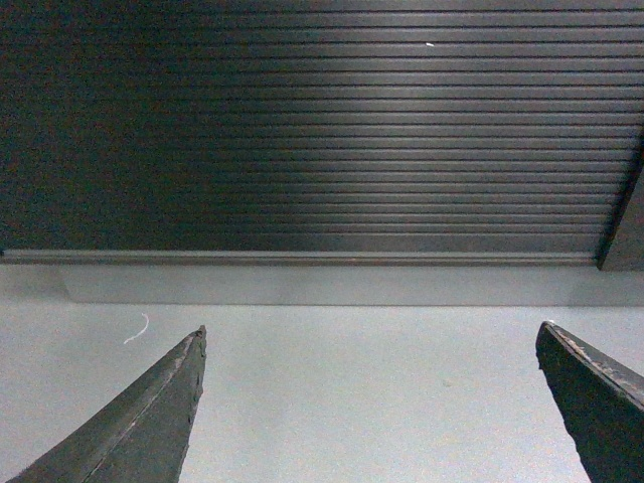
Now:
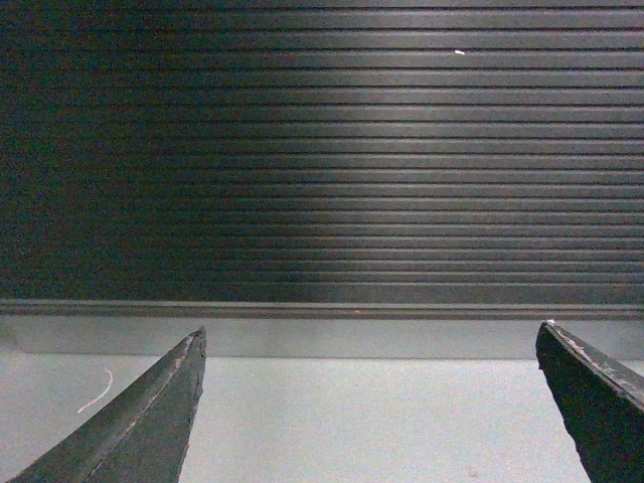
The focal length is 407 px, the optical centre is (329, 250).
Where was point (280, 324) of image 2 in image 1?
[292, 274]
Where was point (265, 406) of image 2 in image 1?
[280, 340]
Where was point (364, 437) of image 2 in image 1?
[364, 361]
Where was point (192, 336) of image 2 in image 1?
on the gripper
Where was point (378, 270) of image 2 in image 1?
[375, 221]
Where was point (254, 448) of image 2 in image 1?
[272, 369]
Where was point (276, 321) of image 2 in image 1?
[288, 271]
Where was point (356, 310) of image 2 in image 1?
[356, 257]
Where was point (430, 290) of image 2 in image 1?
[417, 239]
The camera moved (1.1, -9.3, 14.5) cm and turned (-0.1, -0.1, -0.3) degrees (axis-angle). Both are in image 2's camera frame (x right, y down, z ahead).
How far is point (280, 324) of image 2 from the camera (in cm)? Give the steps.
Same point in image 1: (292, 274)
Lens distortion: small
Corrected for the turn = (292, 274) rotated by (0.1, 0.1, 0.3) degrees = (293, 273)
Disparity in y = 273 − 324 = -51 px
Pixels from centre = 273 − 250 = 23 px
Depth = (focal length × move down − pixels from centre × move ahead) ÷ disparity = (407 × (-9.3) − 23 × 14.5) ÷ (-51) = (-3785.1 − 333.5) ÷ (-51) = -4118.6 ÷ (-51) = 80.8 cm
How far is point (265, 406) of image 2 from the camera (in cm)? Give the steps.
Same point in image 1: (280, 340)
Lens distortion: small
Corrected for the turn = (280, 340) rotated by (0.1, 0.1, 0.3) degrees = (280, 339)
Disparity in y = 339 − 406 = -67 px
Pixels from centre = 339 − 250 = 89 px
Depth = (focal length × move down − pixels from centre × move ahead) ÷ disparity = (407 × (-9.3) − 89 × 14.5) ÷ (-67) = (-3785.1 − 1290.5) ÷ (-67) = -5075.6 ÷ (-67) = 75.8 cm
